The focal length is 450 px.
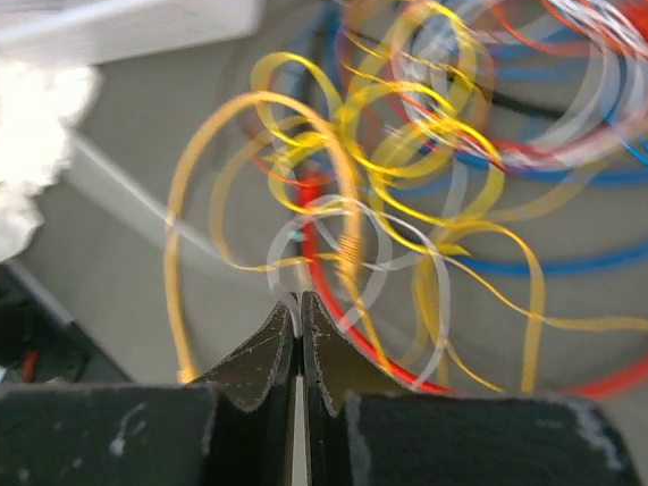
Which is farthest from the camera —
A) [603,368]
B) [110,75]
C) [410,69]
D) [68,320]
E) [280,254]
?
[110,75]

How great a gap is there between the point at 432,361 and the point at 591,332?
8.4 centimetres

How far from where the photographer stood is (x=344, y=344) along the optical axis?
9.9 cm

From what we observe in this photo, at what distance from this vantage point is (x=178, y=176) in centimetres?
38.1

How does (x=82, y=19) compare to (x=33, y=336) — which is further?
(x=33, y=336)

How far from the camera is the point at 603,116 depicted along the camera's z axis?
239 mm

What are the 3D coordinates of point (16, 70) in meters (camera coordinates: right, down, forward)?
(-0.343, -0.192, 0.480)

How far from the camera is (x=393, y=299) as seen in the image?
0.917 feet

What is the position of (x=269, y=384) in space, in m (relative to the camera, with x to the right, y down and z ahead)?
(-0.009, 0.024, 0.075)

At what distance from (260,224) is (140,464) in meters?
0.309

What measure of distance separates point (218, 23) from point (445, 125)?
0.203 metres

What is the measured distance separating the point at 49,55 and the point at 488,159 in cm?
42.9

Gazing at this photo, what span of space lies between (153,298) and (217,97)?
180mm

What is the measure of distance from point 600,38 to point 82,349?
1.485 feet

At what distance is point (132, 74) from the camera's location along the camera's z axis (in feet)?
1.433

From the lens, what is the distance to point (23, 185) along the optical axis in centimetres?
47.1

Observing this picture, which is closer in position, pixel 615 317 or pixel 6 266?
pixel 615 317

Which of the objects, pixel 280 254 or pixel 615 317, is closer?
pixel 615 317

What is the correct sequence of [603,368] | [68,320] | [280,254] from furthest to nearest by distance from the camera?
[68,320]
[280,254]
[603,368]

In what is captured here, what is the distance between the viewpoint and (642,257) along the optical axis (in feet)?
0.741

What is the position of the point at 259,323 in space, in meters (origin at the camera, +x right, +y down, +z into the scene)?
(-0.047, 0.058, 0.321)

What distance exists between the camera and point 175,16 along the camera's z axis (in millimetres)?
325

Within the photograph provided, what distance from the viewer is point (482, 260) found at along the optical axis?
25.9 centimetres
